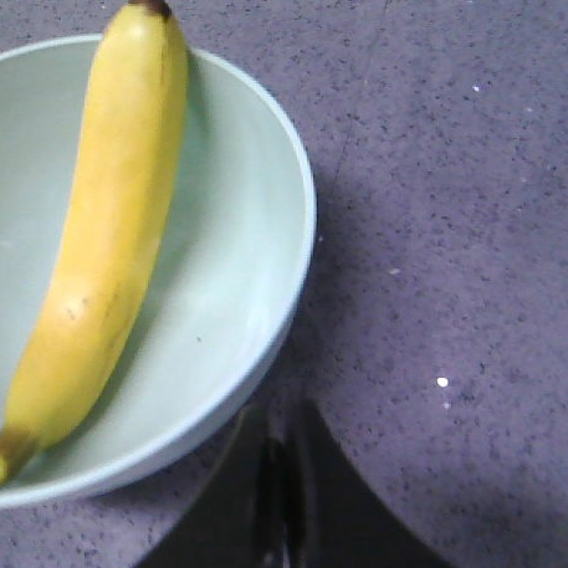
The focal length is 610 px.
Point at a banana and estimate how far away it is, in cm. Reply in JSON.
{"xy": [133, 111], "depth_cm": 23.5}
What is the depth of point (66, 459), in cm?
24.6
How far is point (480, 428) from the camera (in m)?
0.260
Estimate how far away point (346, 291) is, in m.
0.298
